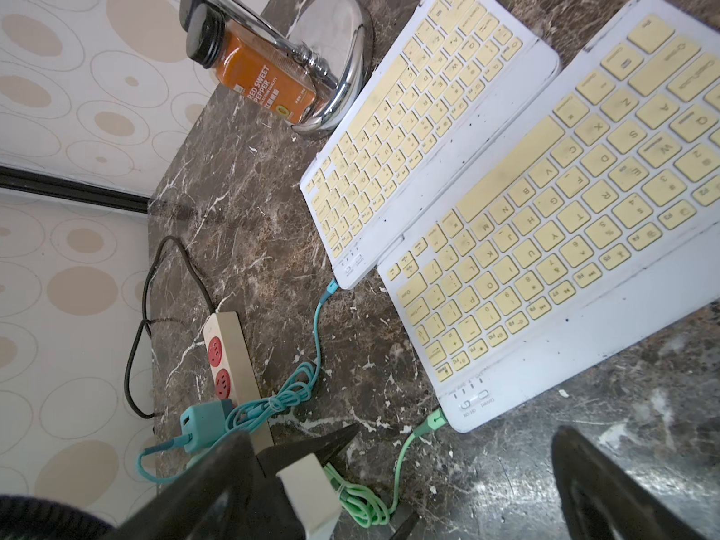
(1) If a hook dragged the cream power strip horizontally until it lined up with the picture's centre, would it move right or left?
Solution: right
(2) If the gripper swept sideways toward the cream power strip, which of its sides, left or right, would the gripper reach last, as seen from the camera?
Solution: left
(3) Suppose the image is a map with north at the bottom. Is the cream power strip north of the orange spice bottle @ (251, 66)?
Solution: yes
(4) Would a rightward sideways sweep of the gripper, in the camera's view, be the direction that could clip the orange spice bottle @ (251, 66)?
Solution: no
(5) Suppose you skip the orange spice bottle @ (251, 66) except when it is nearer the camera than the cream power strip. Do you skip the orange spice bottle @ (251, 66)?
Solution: no
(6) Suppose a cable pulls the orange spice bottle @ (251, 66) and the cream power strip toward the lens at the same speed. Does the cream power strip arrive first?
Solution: no
